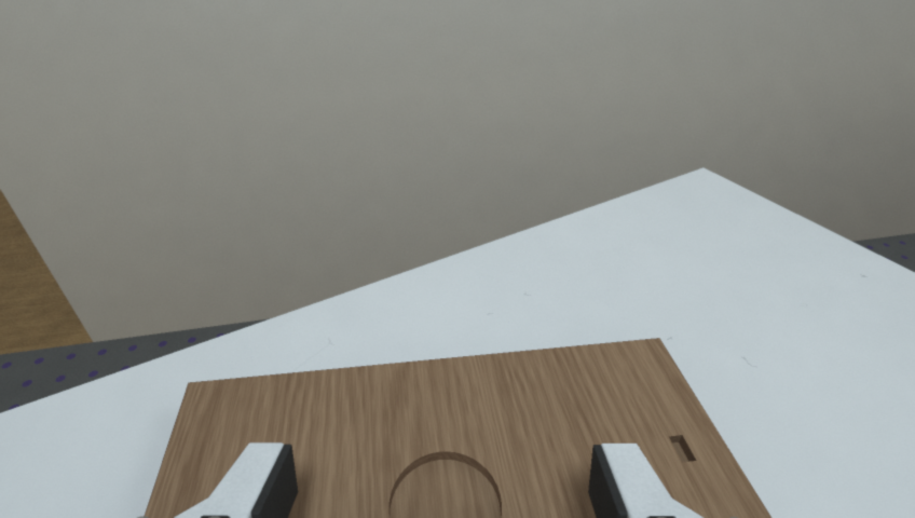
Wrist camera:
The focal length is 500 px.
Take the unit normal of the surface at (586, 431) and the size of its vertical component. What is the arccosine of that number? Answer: 0°
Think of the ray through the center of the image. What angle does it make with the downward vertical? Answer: 52°
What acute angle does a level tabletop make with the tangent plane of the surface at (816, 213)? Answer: 90°
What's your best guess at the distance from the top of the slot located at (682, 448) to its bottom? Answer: 0.4 cm
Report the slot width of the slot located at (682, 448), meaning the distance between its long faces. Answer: 0.5 cm
